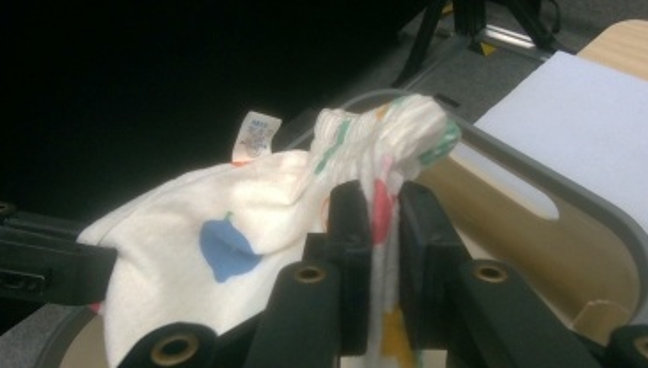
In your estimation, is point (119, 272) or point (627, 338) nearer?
point (627, 338)

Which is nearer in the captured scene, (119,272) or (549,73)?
(119,272)

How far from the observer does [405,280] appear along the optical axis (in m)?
0.083

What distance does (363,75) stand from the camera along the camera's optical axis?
4.558 ft

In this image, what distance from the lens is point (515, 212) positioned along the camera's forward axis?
22.0 centimetres

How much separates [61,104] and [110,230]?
0.819 m

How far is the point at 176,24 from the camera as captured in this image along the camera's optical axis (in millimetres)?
875

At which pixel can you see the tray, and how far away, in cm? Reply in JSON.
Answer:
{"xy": [592, 212], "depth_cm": 16.6}

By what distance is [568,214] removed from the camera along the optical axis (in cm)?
17.9

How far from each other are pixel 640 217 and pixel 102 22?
35.78 inches

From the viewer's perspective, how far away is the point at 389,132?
10.5 centimetres

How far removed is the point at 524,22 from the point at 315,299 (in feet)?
4.624

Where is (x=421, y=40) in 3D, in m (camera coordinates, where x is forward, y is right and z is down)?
(1.293, 0.332, -0.488)

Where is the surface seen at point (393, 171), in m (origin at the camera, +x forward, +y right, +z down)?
(0.098, 0.018, -0.003)

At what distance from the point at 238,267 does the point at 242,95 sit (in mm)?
1001

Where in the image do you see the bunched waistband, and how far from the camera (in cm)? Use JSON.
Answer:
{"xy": [386, 141], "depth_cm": 10.3}

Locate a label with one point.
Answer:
(256, 136)

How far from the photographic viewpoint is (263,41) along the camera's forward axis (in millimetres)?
1049

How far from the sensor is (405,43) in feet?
4.738
